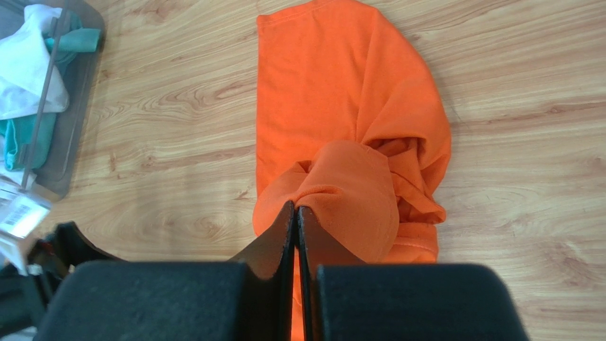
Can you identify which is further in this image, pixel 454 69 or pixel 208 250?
pixel 208 250

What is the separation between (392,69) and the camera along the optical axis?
34.0 cm

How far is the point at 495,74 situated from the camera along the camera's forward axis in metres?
0.315

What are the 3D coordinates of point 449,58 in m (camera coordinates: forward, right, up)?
(0.336, 0.166, 0.124)

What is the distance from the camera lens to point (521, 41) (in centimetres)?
31.0

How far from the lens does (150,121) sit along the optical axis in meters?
0.514

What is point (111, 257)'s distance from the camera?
374 millimetres

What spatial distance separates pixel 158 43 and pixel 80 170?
11.13 inches

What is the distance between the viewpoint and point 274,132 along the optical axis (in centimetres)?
40.6

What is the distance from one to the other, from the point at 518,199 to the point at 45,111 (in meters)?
0.776

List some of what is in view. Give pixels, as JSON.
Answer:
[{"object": "orange t-shirt", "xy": [349, 192]}]

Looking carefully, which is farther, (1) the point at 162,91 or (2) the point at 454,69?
(1) the point at 162,91

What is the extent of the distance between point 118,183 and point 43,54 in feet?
0.885

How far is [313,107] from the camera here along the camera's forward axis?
389 millimetres

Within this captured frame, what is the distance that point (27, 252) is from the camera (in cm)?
27.5

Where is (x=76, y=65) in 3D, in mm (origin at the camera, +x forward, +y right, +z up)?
(600, -443, 208)

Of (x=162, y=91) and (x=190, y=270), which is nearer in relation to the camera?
(x=190, y=270)

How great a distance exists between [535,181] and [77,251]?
495 mm
